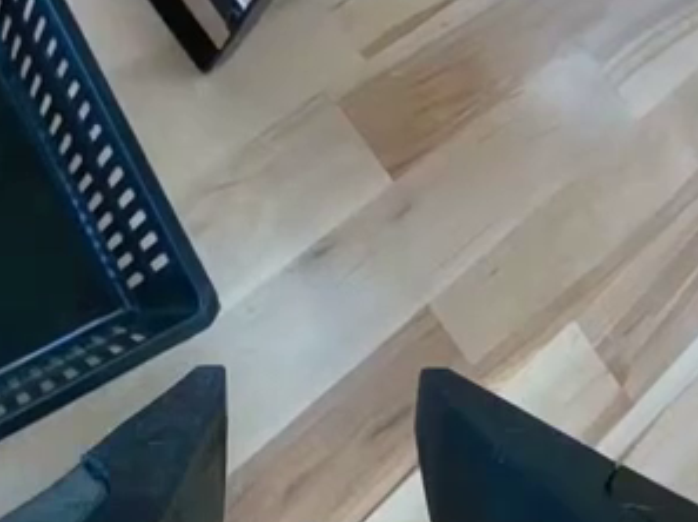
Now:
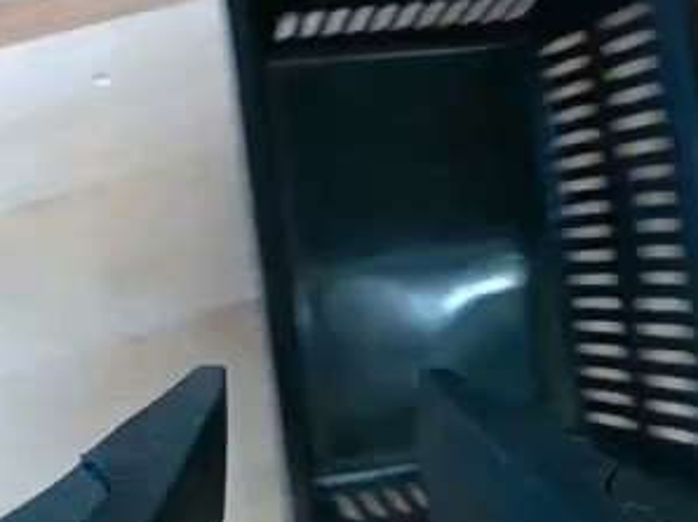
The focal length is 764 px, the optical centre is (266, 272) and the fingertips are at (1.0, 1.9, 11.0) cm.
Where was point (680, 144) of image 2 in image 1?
[60, 38]
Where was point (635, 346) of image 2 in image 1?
[122, 221]
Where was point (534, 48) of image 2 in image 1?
out of view
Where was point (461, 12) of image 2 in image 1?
out of view
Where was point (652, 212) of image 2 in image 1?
[77, 102]
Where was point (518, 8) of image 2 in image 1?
out of view
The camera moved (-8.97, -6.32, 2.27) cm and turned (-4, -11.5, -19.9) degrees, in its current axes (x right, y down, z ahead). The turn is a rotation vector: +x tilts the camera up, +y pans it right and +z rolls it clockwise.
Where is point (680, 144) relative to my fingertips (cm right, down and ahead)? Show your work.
Same point in image 1: (60, 38)
Lens distortion: small
With the camera's turn undone = (60, 38) rotated by (4, 11.5, 19.9) degrees = (312, -45)
Shift in x = 312 - 680 = -368 px
Pixels from centre = 312 - 266 = 46 px
Depth = (focal length * move right - pixels from centre * move ahead) / shift = (764 * (-8.97) - 46 * 2.27) / (-368) = (-6853.08 - 104.42) / (-368) = -6957.5 / (-368) = 18.9 cm
Right of the camera = (x - centre x) * depth / focal length = (680 - 266) * 18.9 / 764 = 10.2 cm
Down from the camera = (y - centre y) * depth / focal length = (144 - 272) * 18.9 / 764 = -3.2 cm
Offset = (right, down, depth) - fingertips = (10.2, -3.2, 18.9) - (1.0, 1.9, 11.0) = (9.2, -5.1, 7.9) cm
Between the fingers? no
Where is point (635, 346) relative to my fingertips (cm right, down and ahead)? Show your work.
Same point in image 1: (122, 221)
Lens distortion: small
With the camera's turn undone = (122, 221) rotated by (4, 11.5, 19.9) degrees = (308, 150)
Shift in x = 308 - 635 = -327 px
Pixels from centre = 308 - 266 = 42 px
Depth = (focal length * move right - pixels from centre * move ahead) / shift = (764 * (-8.97) - 42 * 2.27) / (-327) = (-6853.08 - 95.34) / (-327) = -6948.42 / (-327) = 21.2 cm
Right of the camera = (x - centre x) * depth / focal length = (635 - 266) * 21.2 / 764 = 10.2 cm
Down from the camera = (y - centre y) * depth / focal length = (346 - 272) * 21.2 / 764 = 2.1 cm
Offset = (right, down, depth) - fingertips = (10.2, 2.1, 21.2) - (1.0, 1.9, 11.0) = (9.2, 0.2, 10.2) cm
Between the fingers? no
